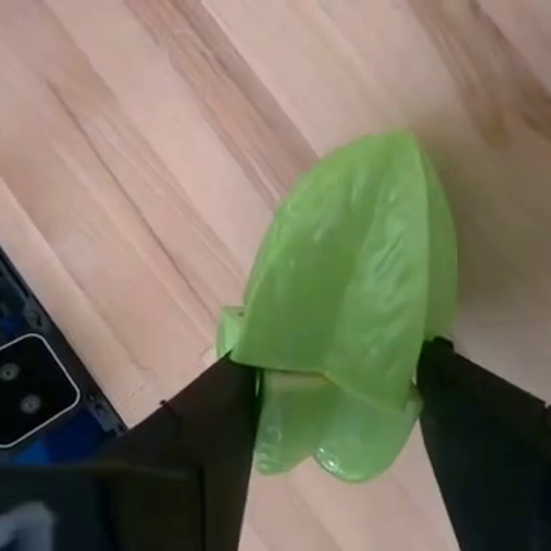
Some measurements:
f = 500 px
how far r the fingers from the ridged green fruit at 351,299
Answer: About 0.9 in.
